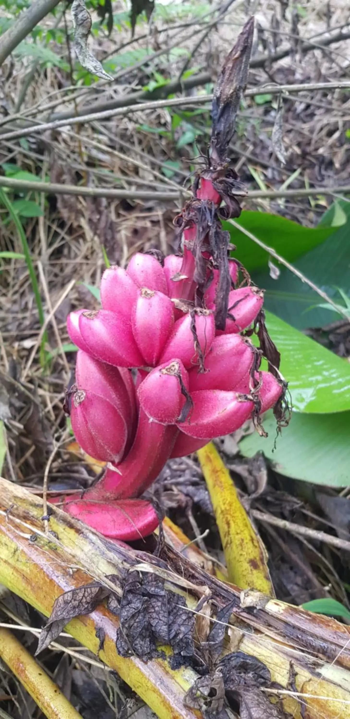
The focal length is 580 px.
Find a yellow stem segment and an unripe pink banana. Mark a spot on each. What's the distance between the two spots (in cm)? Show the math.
Yellow stem segment: at (234, 527), depth: about 49.4 cm
Unripe pink banana: at (115, 517), depth: about 42.1 cm
Difference across the image: about 9.8 cm
Depth difference = 49.4 - 42.1 = 7.3 cm
Total distance = sqrt(difference across the image^2 + depth difference^2) = sqrt(9.8^2 + 7.3^2) = 12.2 cm
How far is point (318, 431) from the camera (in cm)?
56.4
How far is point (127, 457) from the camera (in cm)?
44.7
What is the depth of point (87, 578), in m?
0.388
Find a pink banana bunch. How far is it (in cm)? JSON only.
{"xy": [171, 343], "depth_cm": 37.6}
